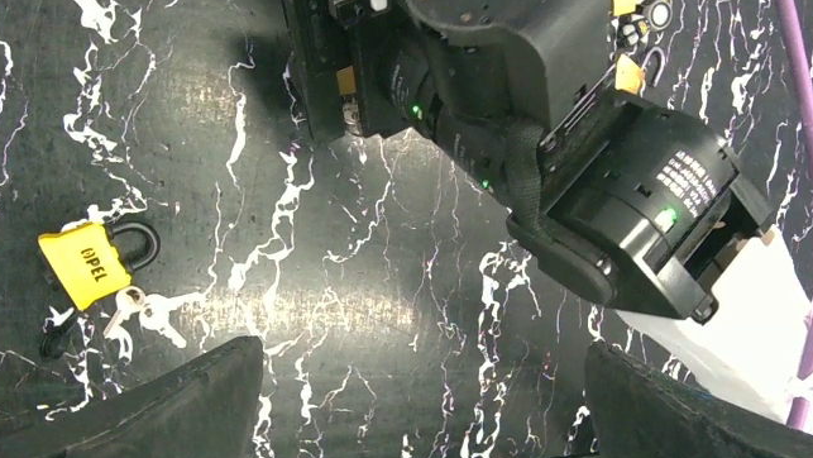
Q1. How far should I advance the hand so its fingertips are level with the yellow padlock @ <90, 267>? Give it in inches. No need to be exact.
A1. 6

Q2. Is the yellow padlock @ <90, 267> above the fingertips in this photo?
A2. yes

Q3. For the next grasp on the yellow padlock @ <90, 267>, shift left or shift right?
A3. left

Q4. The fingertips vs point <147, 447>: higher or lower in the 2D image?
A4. higher

